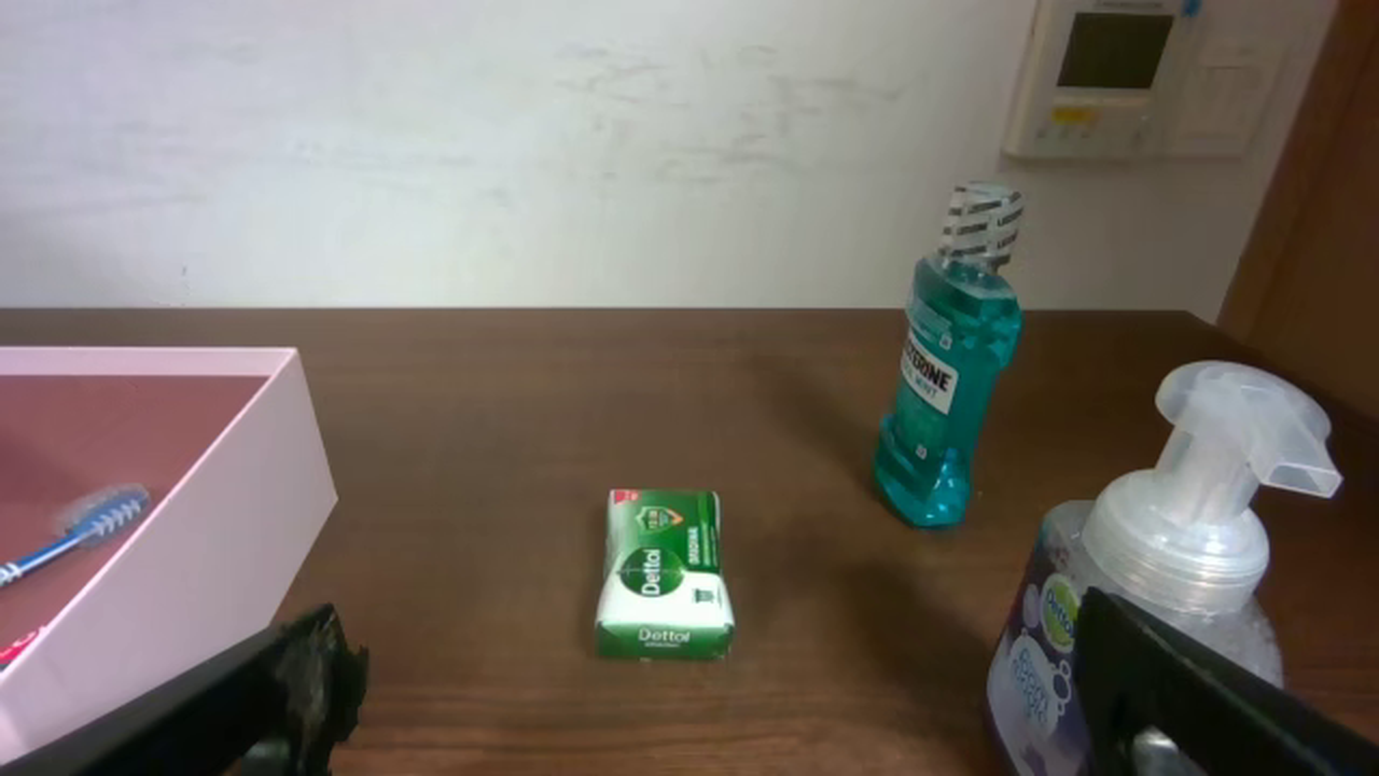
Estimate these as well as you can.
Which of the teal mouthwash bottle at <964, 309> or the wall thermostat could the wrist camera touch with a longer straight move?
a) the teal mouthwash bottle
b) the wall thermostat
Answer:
b
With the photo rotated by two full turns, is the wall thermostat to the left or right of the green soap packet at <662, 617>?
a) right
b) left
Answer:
a
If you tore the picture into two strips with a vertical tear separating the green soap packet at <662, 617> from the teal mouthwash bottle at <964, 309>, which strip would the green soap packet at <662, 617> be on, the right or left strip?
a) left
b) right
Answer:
a
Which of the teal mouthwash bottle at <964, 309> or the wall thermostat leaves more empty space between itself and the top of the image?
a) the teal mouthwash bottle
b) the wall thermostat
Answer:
a
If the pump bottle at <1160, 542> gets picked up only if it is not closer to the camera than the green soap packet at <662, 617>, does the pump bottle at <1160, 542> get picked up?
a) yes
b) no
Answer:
b
